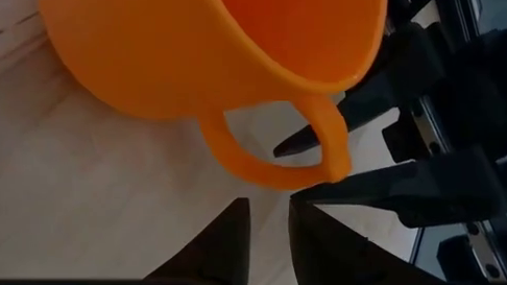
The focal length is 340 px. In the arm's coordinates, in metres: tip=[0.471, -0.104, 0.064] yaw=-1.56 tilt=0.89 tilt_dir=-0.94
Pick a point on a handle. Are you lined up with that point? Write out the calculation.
Handle: at (274, 175)
Spot straight below the gripper: (164, 211)
Offset right in the image ≈ 0.013 m
Offset up in the image ≈ 0.015 m
Image right, in the arm's axes = (cos(yaw), sin(yaw)) = (cos(-1.56), sin(-1.56)) = (0.011, -1.000)
Image up, in the arm's axes = (-sin(yaw), cos(yaw)) = (1.000, 0.011)
Move = offset right * image right + offset up * image up = 0.013 * (0.011, -1.000) + 0.015 * (1.000, 0.011) = (0.015, -0.013) m
Goal = tip + move = (0.471, -0.104) + (0.015, -0.013) = (0.486, -0.117) m
Distance to move = sqrt(0.015^2 + (-0.013)^2) = 0.01985 m
Lined up (within 0.02 m)? 0.01985 < 0.02, so yes
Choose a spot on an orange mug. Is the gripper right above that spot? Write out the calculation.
Orange mug: at (195, 42)
Spot straight below the gripper: (164, 211)
Offset right in the image ≈ -0.042 m (measured parallel to the ground, though from here the point appears right of the landing spot)
Offset up in the image ≈ 0.041 m
Image right, in the arm's axes = (cos(yaw), sin(yaw)) = (cos(-1.56), sin(-1.56)) = (0.011, -1.000)
Image up, in the arm's axes = (-sin(yaw), cos(yaw)) = (1.000, 0.011)
Move = offset right * image right + offset up * image up = -0.042 * (0.011, -1.000) + 0.041 * (1.000, 0.011) = (0.041, 0.042) m
Goal = tip + move = (0.471, -0.104) + (0.041, 0.042) = (0.512, -0.062) m
Distance to move = sqrt(0.041^2 + 0.042^2) = 0.059 m
Lined up (within 0.02 m)? 0.059 >= 0.02, so no
